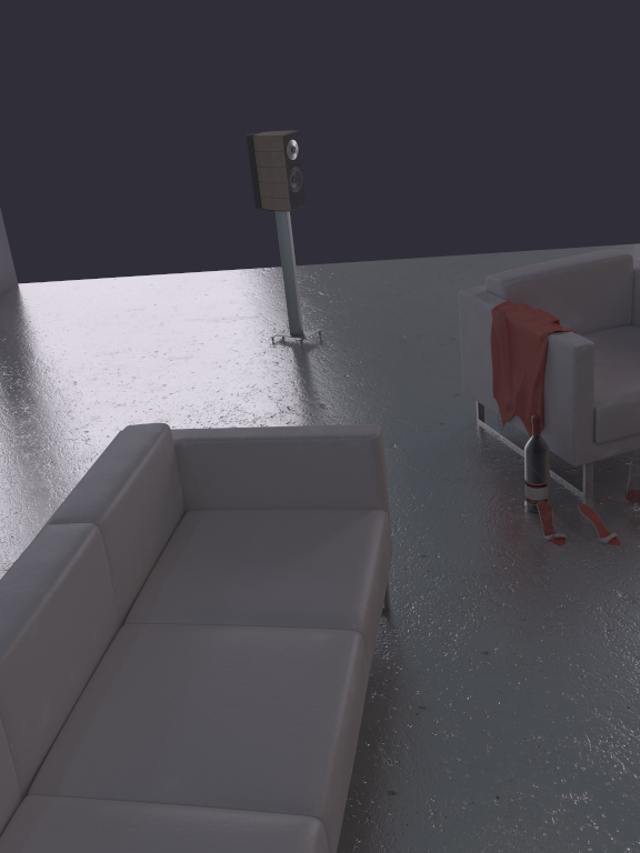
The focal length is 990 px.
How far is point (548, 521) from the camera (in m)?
4.02
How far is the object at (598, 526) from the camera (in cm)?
400.2
